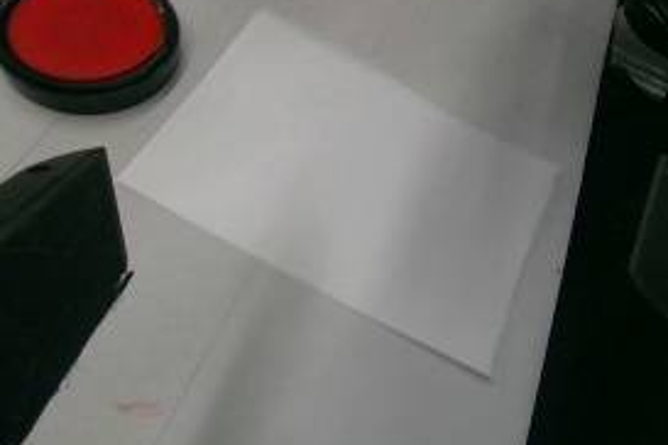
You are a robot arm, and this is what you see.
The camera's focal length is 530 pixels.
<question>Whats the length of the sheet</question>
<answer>149 mm</answer>
